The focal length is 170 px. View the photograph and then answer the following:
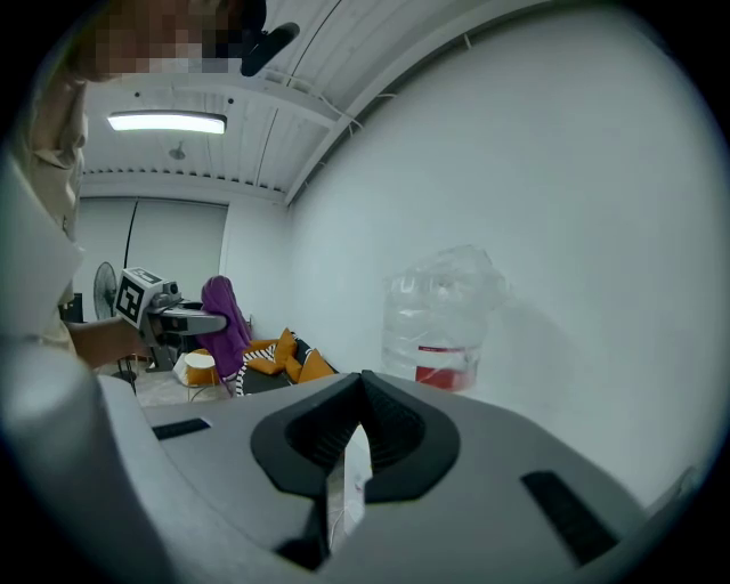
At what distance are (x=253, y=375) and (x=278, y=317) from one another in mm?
1243

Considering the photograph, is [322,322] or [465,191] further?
[322,322]

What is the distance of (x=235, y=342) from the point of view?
9.01 inches

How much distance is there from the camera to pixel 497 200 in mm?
481

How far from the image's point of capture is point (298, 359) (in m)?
1.771

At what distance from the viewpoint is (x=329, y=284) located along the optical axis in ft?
4.805

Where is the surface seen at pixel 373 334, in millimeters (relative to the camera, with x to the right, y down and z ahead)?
(41, 263, 995)

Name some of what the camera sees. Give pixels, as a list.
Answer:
- bottle [439, 326]

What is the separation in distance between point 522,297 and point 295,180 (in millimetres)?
2754

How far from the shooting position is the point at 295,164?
202.7cm

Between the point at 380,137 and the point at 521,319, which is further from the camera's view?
the point at 380,137

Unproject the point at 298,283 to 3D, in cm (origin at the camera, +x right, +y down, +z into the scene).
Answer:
(-89.9, -8.8, 217.6)

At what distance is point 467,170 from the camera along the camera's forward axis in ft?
1.840

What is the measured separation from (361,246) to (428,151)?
2.258ft

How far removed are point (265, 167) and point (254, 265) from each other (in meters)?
1.530

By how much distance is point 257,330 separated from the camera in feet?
8.148

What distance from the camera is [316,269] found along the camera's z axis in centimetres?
171.6

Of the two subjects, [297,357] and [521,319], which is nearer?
[521,319]
